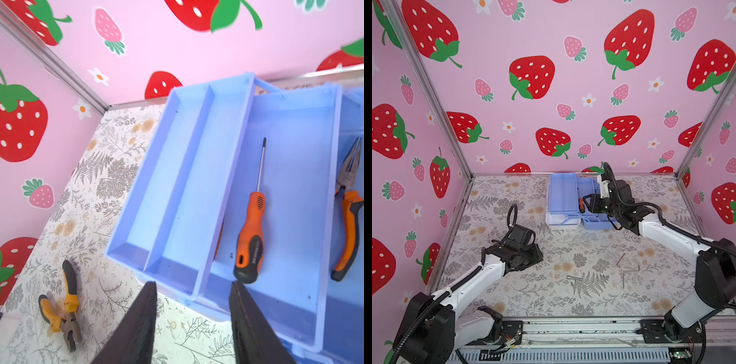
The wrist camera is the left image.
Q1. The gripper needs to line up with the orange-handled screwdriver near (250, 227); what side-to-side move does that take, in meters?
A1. 0.058 to the right

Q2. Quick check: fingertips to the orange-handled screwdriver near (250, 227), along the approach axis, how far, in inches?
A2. 3.7

